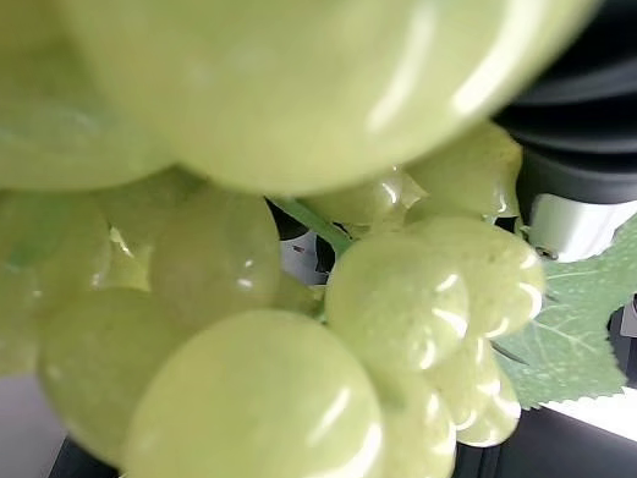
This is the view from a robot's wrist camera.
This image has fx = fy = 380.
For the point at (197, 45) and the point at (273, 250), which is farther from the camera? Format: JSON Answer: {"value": "point at (273, 250)"}
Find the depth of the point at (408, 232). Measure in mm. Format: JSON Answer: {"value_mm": 73}
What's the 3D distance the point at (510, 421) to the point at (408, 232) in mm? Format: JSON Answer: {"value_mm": 49}
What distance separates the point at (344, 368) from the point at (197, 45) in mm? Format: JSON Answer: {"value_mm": 43}
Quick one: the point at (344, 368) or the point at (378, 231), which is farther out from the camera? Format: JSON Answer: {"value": "point at (378, 231)"}
